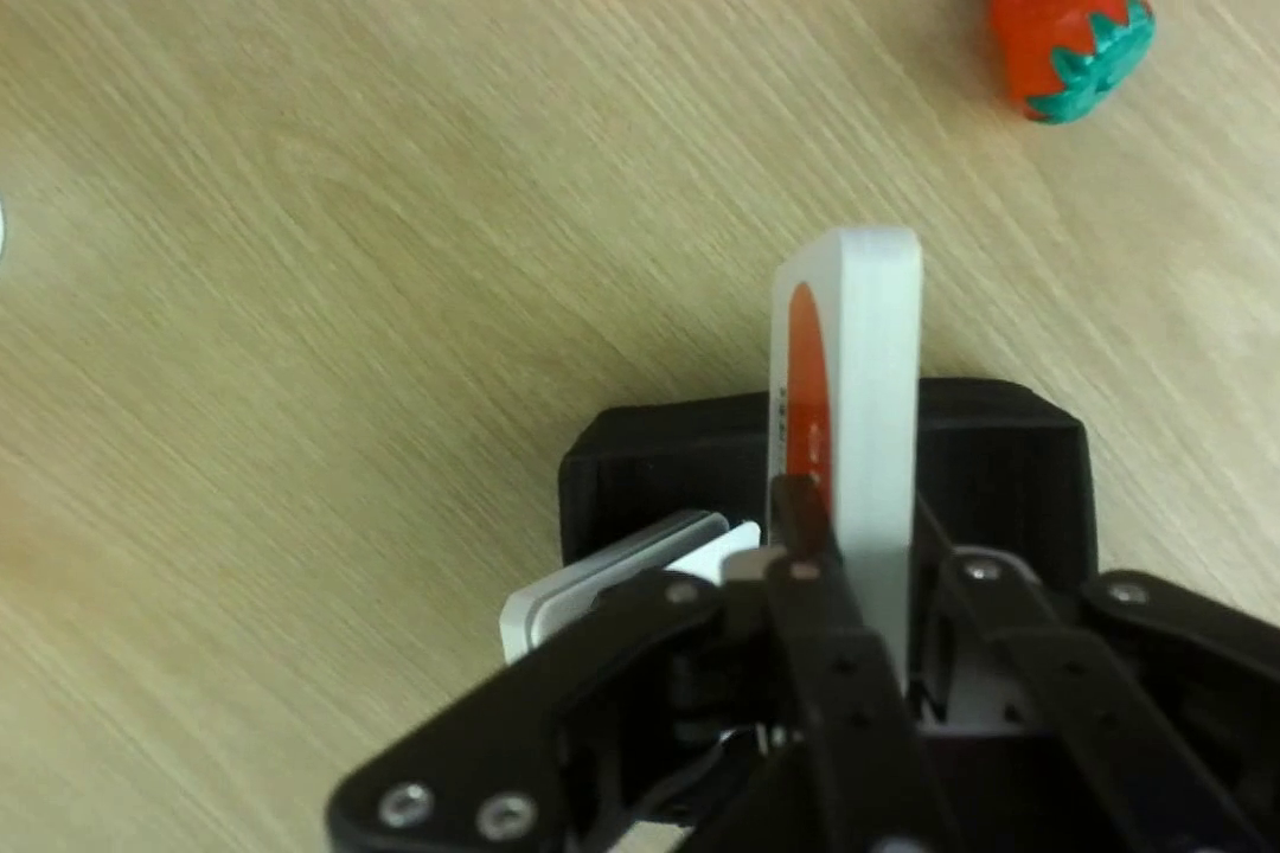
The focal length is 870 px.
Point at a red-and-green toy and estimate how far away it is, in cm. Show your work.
Pixel: (1074, 39)
Endpoints: (1006, 61), (1139, 61)
Apparent size = 1139 - 1006 = 133 px
Actual size ≈ 4.1 cm
Depth = focal length · actual size / apparent size = 870 · 4.1 / 133 = 26.8 cm
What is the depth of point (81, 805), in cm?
40.0
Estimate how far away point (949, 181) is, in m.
0.32
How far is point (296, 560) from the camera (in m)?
0.37
